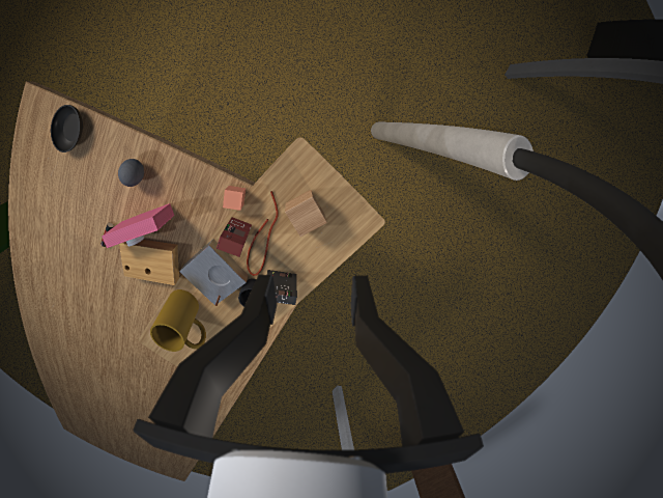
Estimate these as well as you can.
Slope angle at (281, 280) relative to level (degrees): 90
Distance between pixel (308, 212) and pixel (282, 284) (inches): 5.2
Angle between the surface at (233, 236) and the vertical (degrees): 1
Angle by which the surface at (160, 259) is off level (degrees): 0
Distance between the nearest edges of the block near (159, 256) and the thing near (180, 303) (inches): 1.1
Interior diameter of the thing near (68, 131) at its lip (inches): 3.2
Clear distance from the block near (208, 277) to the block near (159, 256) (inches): 0.5
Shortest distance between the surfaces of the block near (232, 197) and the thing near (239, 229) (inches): 0.9
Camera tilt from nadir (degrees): 27
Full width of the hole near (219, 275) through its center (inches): 1.6
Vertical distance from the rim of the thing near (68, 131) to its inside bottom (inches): 0.8
